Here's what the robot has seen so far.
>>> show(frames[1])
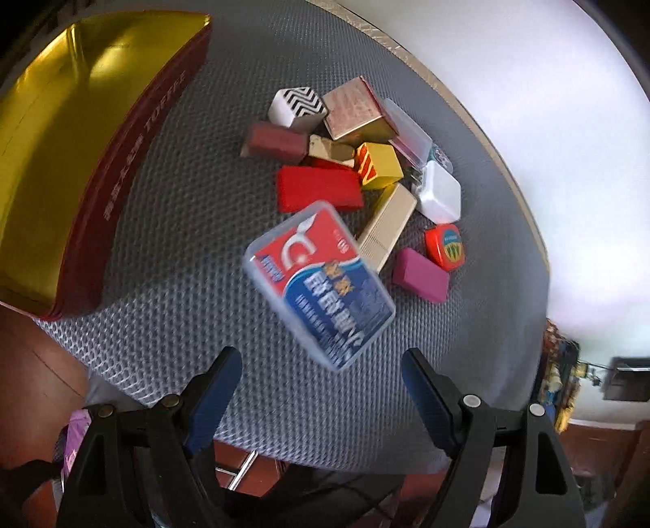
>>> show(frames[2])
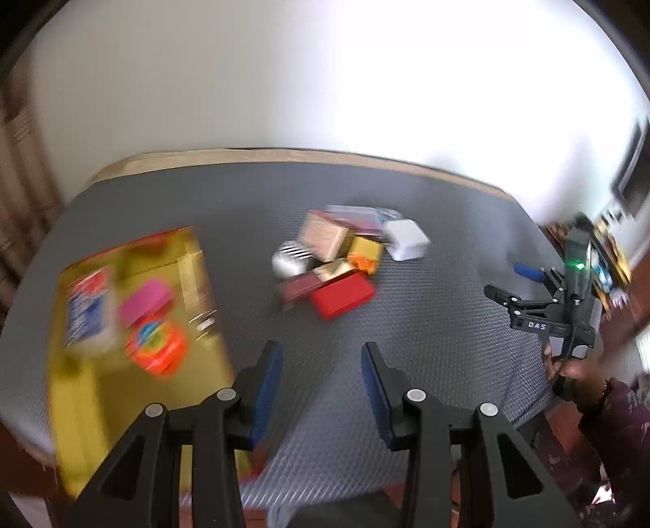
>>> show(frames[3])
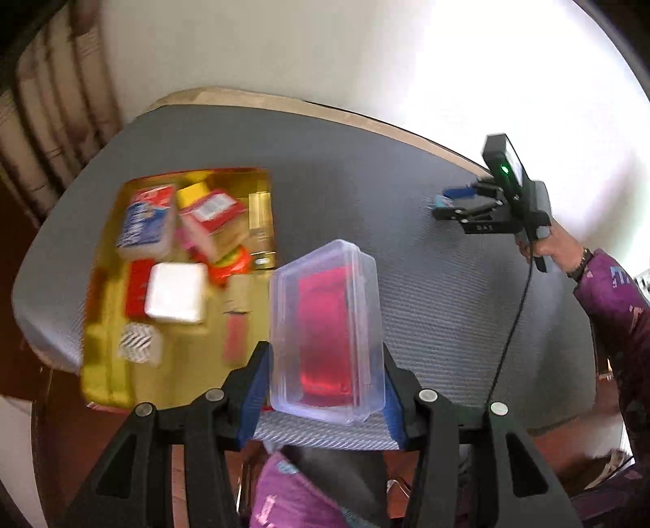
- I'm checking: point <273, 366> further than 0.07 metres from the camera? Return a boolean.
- True
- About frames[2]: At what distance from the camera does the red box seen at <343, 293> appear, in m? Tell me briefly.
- Estimated at 0.286 metres.
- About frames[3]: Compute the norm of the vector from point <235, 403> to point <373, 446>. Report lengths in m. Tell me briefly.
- approx 0.204 metres
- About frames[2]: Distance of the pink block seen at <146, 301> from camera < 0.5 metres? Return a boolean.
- True
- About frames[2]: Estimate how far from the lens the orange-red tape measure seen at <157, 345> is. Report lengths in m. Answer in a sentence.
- Its depth is about 0.202 metres.
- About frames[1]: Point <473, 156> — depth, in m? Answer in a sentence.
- It's roughly 0.328 metres from the lens.
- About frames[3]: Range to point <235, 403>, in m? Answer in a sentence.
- That's 0.074 metres.
